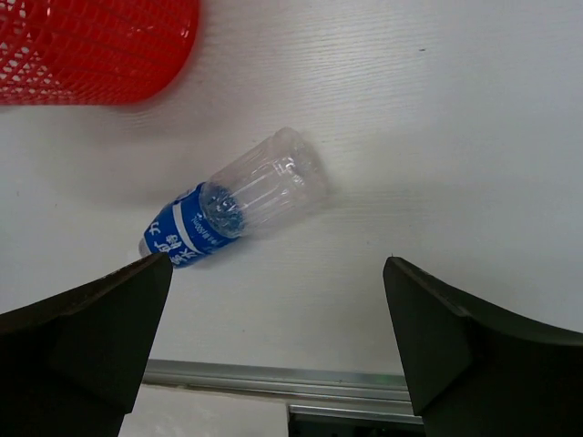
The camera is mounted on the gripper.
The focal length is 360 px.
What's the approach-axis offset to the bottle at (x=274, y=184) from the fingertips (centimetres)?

Around 16.5 centimetres

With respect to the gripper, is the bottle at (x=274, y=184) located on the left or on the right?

Left

